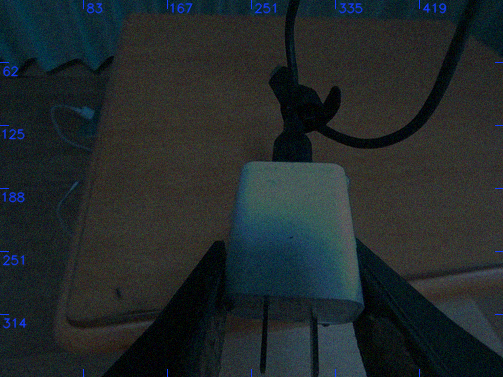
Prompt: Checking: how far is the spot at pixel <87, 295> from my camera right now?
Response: 16.5 centimeters

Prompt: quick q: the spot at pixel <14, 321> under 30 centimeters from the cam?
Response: nope

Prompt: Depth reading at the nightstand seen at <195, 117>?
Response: 27.5 centimeters

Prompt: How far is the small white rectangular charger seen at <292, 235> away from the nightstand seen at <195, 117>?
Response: 21.3 centimeters

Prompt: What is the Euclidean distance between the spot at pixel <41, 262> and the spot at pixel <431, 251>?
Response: 80.1 centimeters

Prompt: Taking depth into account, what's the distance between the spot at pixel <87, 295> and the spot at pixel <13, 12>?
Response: 128.2 centimeters

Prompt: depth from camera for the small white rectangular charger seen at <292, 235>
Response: 8.5 centimeters

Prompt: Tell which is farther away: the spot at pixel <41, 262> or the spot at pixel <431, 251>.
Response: the spot at pixel <41, 262>

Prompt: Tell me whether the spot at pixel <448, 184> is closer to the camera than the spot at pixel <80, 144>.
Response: yep

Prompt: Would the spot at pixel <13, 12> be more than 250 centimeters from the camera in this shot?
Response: nope

